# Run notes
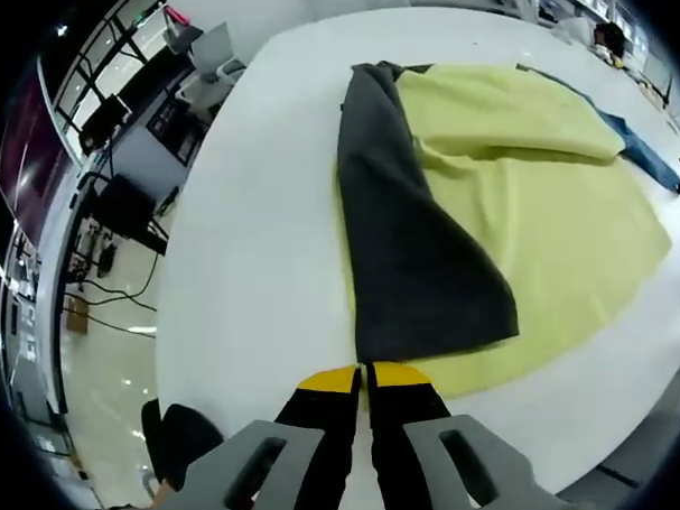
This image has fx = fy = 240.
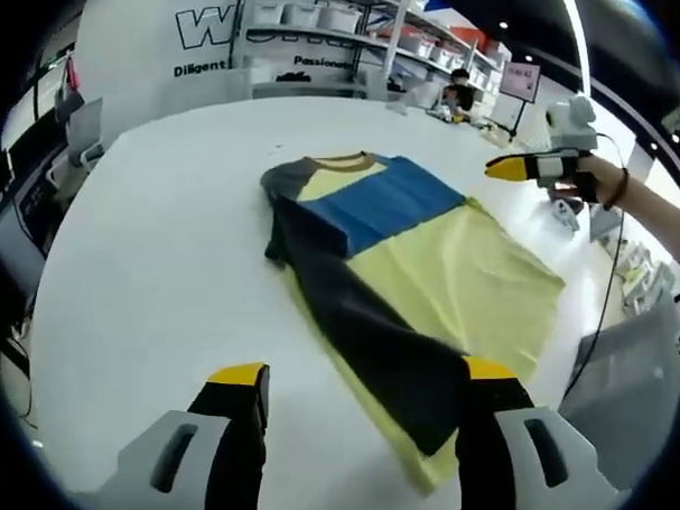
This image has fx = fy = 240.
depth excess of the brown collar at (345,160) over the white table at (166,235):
15.3 centimetres.
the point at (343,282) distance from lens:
21.6 centimetres.
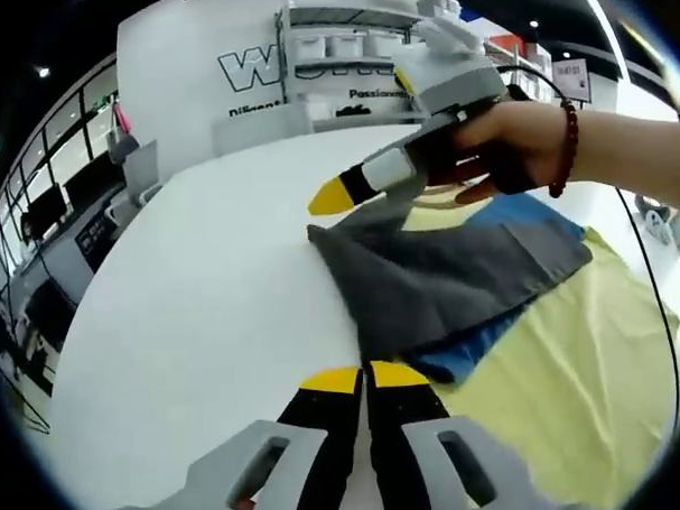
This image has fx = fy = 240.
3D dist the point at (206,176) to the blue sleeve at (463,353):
67.3 centimetres.
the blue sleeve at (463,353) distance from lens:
11.9 centimetres.
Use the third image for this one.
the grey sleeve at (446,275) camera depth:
17.0 centimetres.
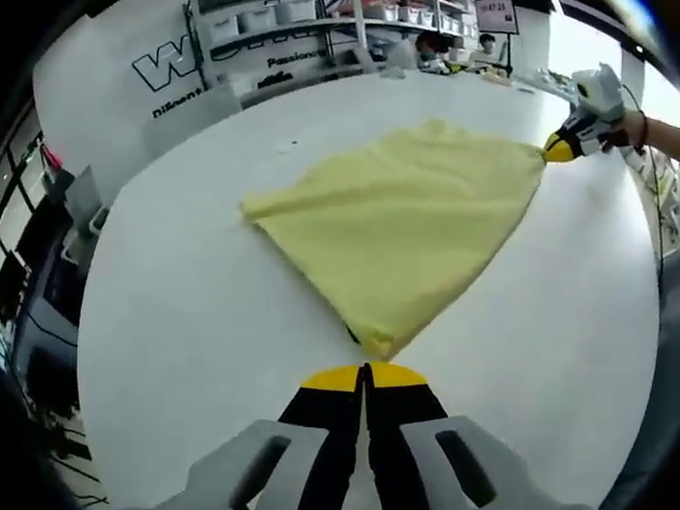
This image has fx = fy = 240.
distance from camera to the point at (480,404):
10.1 centimetres.
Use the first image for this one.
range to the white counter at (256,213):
19.3 centimetres.
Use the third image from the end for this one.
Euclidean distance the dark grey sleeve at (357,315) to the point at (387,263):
7.7 centimetres.
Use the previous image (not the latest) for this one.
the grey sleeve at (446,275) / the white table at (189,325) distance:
21.3 centimetres.
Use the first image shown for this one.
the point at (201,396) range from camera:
14.2 centimetres.
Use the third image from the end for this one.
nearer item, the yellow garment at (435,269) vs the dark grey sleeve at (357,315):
The dark grey sleeve.
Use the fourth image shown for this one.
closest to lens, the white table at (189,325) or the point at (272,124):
The white table at (189,325).
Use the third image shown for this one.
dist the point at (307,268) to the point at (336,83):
264.4 centimetres.
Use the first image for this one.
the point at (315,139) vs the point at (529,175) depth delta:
7.8 centimetres.
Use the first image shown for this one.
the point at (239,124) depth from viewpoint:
27.3 centimetres.
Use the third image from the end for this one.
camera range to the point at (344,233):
25.9 centimetres.
